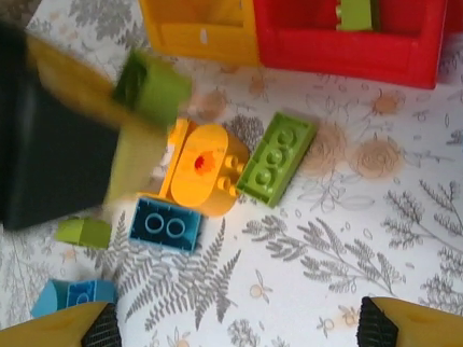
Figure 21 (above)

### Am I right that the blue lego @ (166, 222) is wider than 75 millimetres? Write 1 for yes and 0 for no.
0

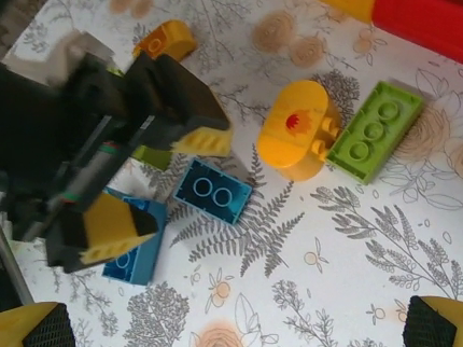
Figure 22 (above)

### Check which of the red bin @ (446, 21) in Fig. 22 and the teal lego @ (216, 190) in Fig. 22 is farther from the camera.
teal lego

